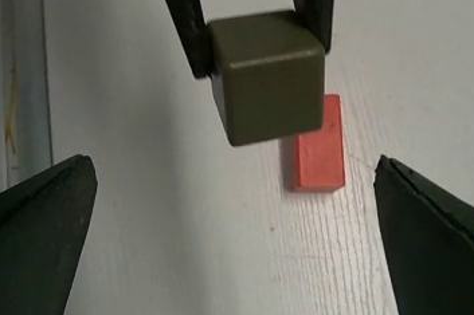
- How far away from the fingertips is the red-orange block, in millimeters? Digits only.
= 179
